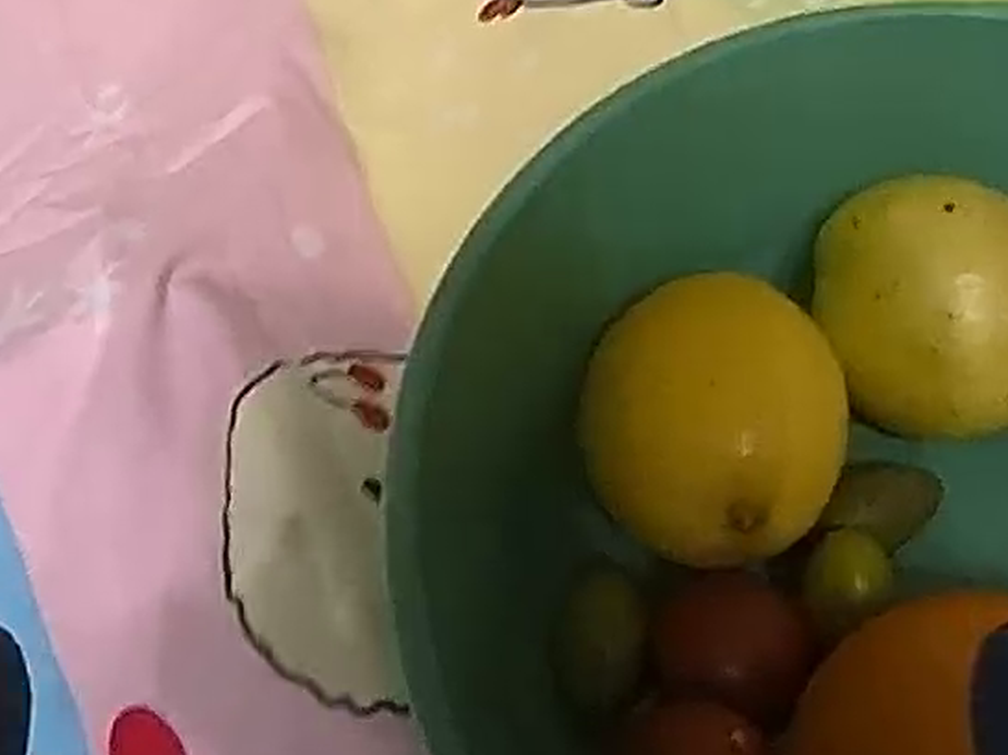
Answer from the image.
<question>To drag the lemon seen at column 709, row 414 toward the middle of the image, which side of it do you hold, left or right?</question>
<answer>left</answer>
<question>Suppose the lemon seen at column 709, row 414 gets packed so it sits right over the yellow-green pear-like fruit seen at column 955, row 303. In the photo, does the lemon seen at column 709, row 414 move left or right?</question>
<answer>right</answer>
